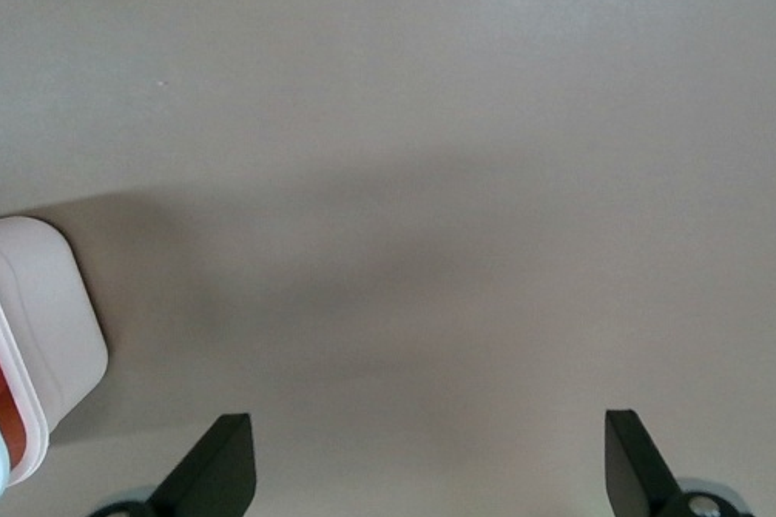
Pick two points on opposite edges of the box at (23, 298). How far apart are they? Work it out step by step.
Actual span ≈ 19.6 cm
Endpoints: (0, 219), (60, 420)
Span in the image = sqrt((60 - 0)^2 + (420 - 219)^2) = 210 px
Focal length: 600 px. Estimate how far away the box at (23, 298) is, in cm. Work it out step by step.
Depth = focal length * actual span / span in the image = 600 * 19.6 / 210 = 56.0 cm
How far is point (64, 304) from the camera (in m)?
0.562
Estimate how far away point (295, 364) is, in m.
0.631
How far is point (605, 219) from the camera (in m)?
0.581
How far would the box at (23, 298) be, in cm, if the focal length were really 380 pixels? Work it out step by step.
Depth = focal length * actual span / span in the image = 380 * 19.6 / 210 = 35.5 cm
